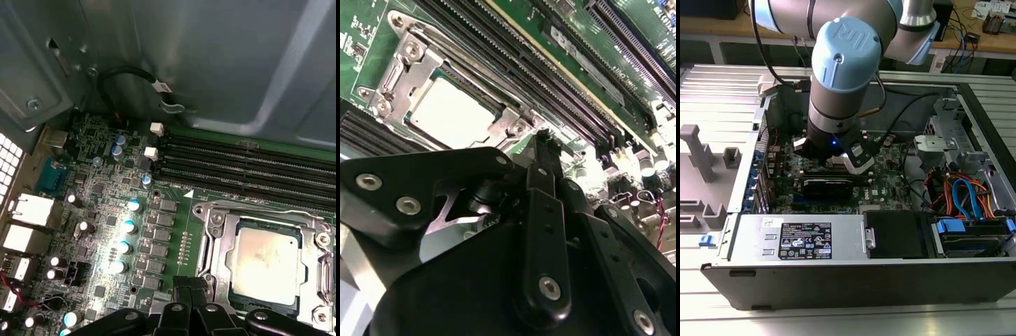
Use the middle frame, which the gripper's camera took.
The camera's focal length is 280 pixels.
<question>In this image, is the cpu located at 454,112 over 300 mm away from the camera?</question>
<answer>no</answer>
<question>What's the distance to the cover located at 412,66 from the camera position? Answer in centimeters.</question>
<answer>14.3 cm</answer>
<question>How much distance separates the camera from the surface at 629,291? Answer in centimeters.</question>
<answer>7.0 cm</answer>
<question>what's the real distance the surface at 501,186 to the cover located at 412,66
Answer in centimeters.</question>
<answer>8.4 cm</answer>
